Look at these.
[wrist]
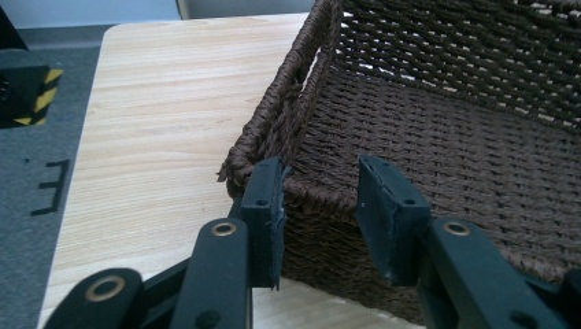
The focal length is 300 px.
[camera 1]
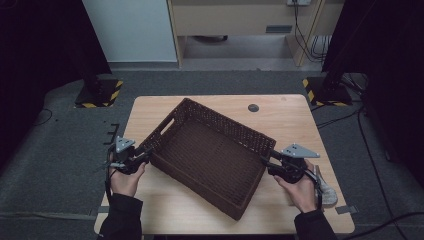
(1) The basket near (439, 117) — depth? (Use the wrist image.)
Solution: approx. 30.8 centimetres
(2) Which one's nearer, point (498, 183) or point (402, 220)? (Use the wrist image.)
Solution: point (402, 220)
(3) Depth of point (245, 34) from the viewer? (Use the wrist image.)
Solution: approx. 40.0 centimetres
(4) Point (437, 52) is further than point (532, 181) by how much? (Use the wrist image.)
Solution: approx. 4.3 centimetres
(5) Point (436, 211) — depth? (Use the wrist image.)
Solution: approx. 23.9 centimetres
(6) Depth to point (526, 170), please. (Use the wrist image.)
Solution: approx. 27.6 centimetres
